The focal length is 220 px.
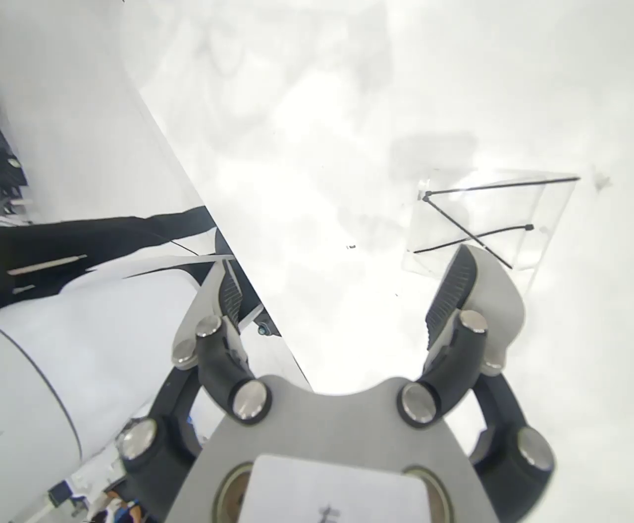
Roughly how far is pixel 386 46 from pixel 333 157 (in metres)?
0.103

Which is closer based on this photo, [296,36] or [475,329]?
[475,329]

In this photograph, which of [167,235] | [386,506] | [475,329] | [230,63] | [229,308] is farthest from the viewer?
[167,235]

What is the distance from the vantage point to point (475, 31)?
0.165 metres

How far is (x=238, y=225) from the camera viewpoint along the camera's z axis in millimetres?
344

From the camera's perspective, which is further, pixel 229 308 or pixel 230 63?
pixel 230 63

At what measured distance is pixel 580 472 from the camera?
21.0cm

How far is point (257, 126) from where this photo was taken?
0.275 meters

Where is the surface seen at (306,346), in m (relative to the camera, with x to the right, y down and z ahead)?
(-0.046, 0.162, 0.350)

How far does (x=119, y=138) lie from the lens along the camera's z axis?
166.7cm

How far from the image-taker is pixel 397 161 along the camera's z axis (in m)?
0.213

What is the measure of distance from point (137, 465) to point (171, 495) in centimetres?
1.1

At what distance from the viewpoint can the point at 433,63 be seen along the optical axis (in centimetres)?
18.1

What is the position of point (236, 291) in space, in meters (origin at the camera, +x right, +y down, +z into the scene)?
(-0.048, 0.023, 0.106)

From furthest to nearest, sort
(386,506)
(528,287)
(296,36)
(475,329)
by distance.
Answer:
(296,36) → (528,287) → (475,329) → (386,506)

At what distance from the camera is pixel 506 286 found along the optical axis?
3.14 inches

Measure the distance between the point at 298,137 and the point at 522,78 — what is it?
0.202 metres

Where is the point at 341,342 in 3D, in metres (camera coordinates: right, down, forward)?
(0.007, 0.139, 0.312)

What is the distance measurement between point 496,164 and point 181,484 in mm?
244

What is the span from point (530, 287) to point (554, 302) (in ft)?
0.064

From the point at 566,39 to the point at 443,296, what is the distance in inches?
7.84

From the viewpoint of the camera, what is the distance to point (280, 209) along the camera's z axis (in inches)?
11.66

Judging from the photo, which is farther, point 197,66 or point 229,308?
point 197,66
